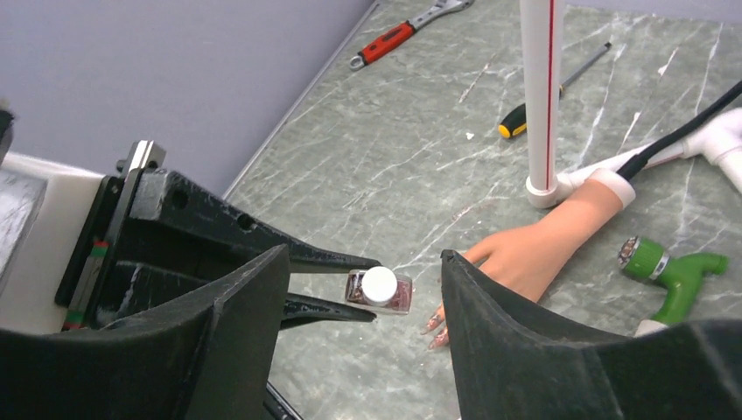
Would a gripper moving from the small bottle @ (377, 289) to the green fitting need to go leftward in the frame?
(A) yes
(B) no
B
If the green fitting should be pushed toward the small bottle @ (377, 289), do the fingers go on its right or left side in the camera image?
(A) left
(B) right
B
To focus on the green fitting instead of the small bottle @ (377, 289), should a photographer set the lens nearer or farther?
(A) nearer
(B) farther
B
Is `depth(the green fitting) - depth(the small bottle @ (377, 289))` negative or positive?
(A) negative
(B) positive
B
